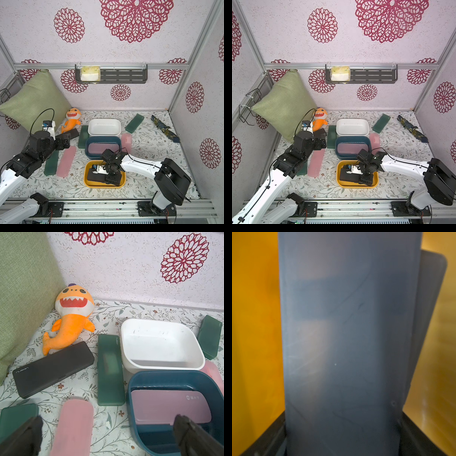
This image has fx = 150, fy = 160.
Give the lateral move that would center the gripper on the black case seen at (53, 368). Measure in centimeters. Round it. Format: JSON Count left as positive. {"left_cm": 15}
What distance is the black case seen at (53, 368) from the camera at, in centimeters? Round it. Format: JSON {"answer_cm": 37}
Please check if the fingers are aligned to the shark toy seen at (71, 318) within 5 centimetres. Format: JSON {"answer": false}
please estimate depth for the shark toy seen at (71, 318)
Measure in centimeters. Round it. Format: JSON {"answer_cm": 42}
